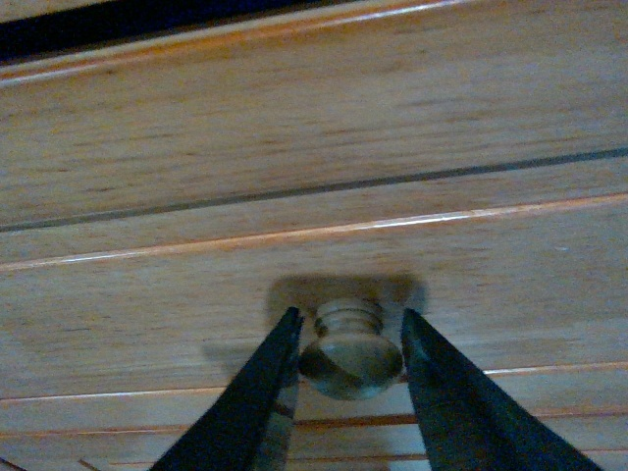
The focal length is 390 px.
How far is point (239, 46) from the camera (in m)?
0.062
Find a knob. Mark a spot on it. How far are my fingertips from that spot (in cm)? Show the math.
Where the fingertips would meet: pixel (347, 323), depth ≈ 10.2 cm
Knob: pixel (349, 357), depth ≈ 8.8 cm
Ahead = object depth − fingertip depth = 8.8 − 10.2 = -1.4 cm
Right of the fingertips ≈ -0.1 cm
Down from the fingertips ≈ 0.5 cm
Total distance = √(ahead² + right² + down²) = √((-1.4)² + (-0.1)² + 0.5²) = 1.5 cm
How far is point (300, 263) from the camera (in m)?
0.092
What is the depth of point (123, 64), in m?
0.064
